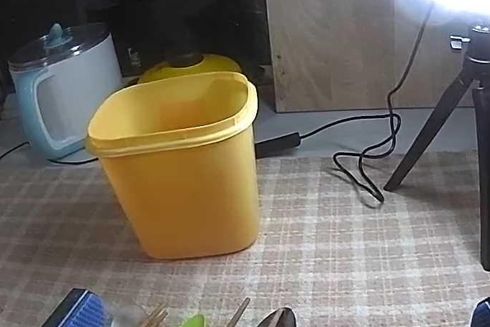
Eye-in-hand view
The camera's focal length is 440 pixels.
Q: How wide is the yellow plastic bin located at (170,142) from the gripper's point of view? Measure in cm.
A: Somewhere near 12.6 centimetres.
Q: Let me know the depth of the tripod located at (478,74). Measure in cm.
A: That's 34.2 centimetres.
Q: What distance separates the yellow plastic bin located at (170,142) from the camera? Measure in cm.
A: Roughly 32.7 centimetres from the viewpoint.
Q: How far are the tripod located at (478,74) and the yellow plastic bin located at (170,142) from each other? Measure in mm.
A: That's roughly 256 millimetres.
